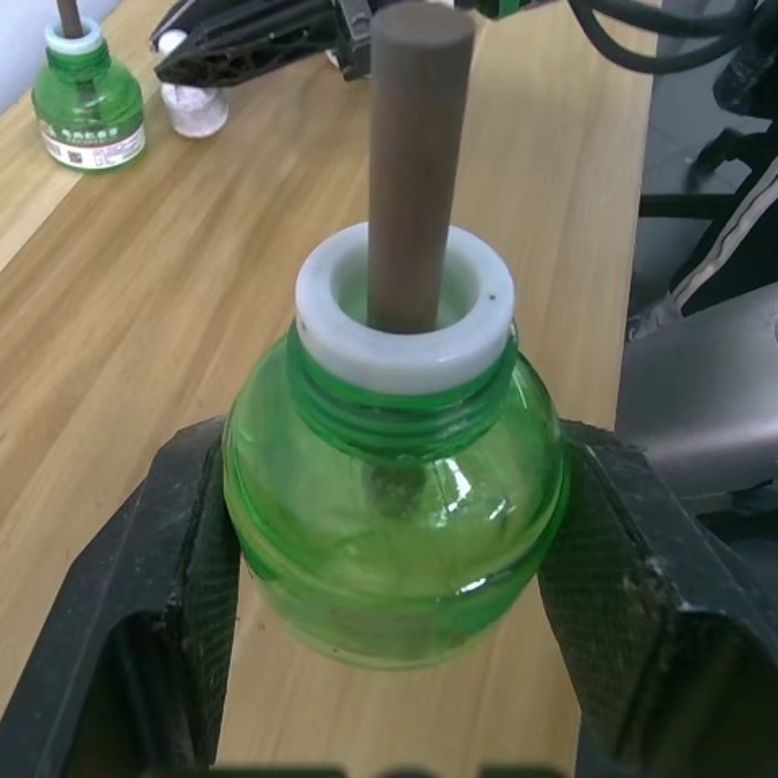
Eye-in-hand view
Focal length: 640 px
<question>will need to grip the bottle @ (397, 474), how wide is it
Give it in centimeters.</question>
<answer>4.1 centimeters</answer>
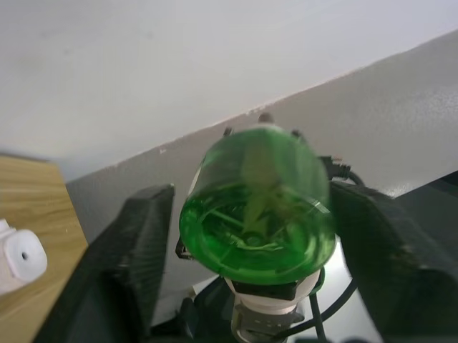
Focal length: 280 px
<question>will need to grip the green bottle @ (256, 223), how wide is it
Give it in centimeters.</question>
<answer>4.4 centimeters</answer>
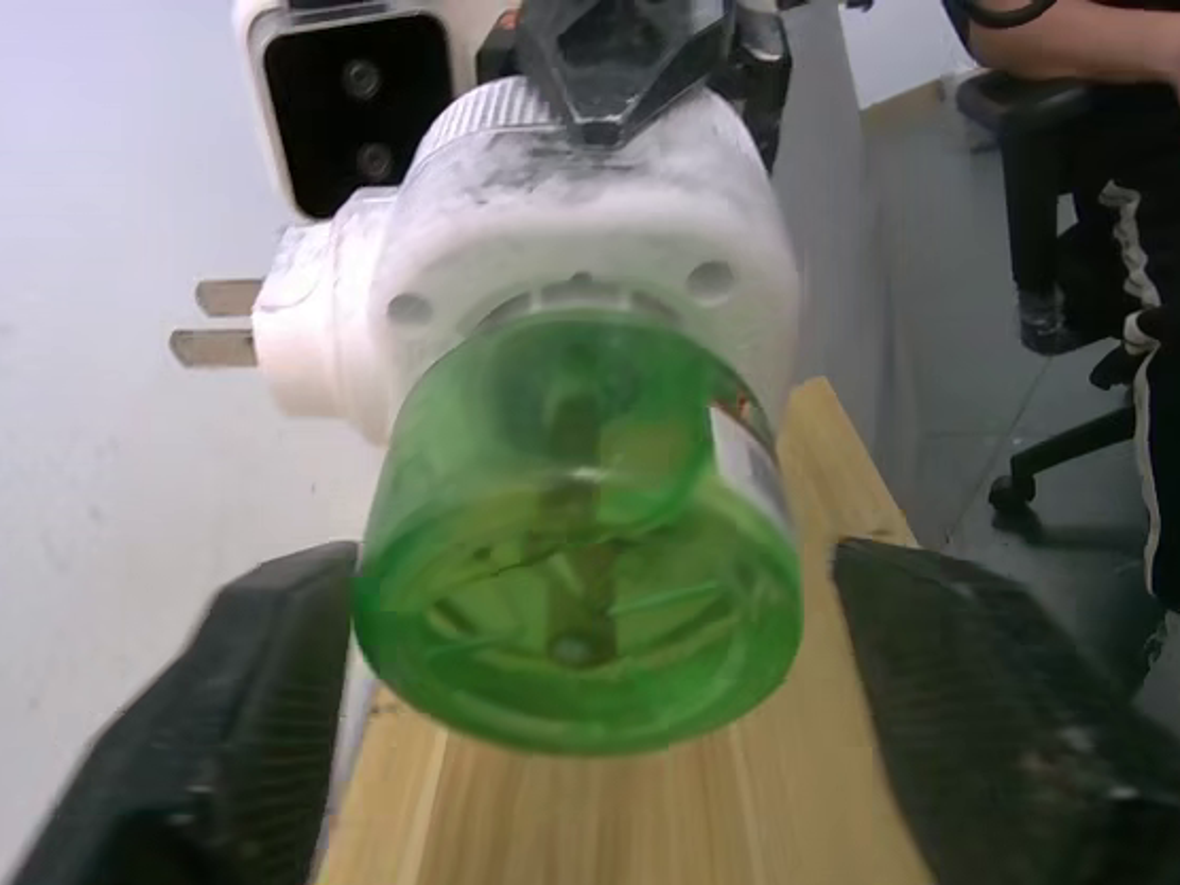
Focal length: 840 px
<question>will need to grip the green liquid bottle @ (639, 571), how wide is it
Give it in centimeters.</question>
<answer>4.2 centimeters</answer>
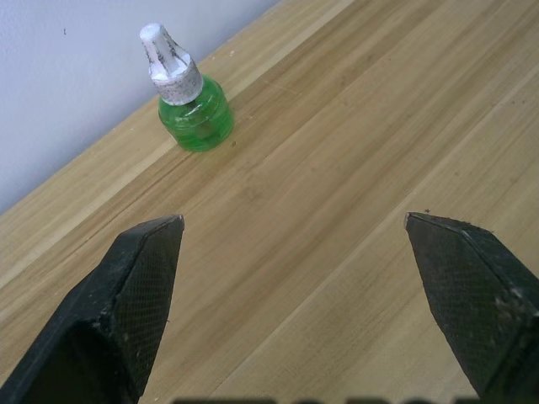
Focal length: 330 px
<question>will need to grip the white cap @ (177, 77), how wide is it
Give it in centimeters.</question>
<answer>2.4 centimeters</answer>
